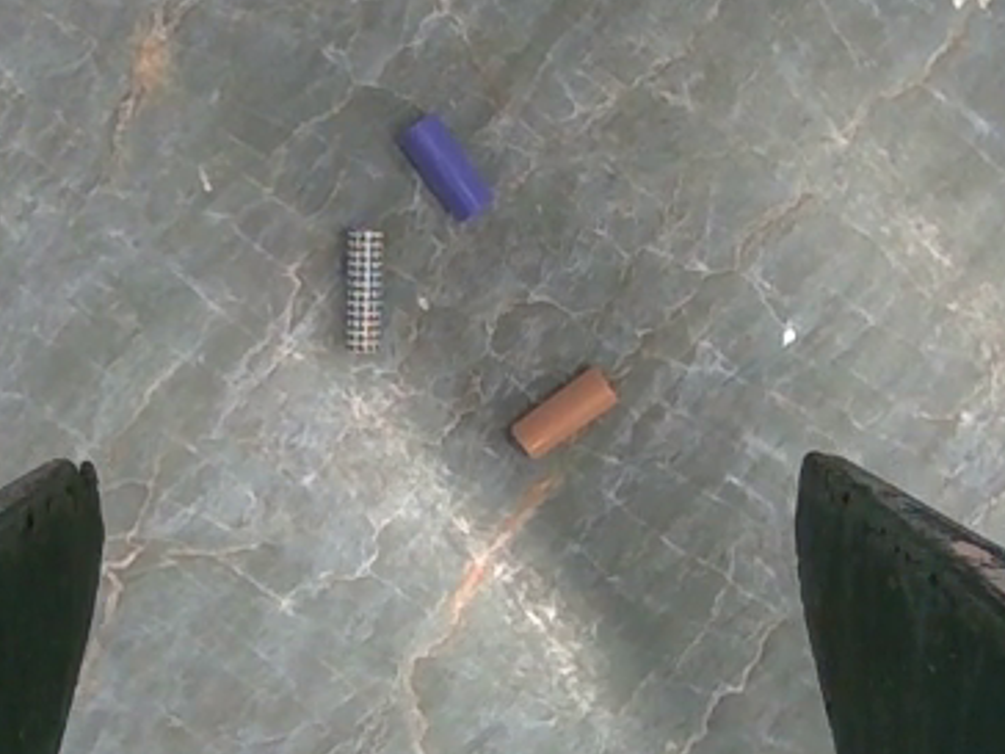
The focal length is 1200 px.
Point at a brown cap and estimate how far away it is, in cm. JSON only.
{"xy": [581, 401], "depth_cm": 34.3}
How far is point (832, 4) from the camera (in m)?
0.337
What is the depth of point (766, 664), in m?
0.361
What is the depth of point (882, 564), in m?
0.116
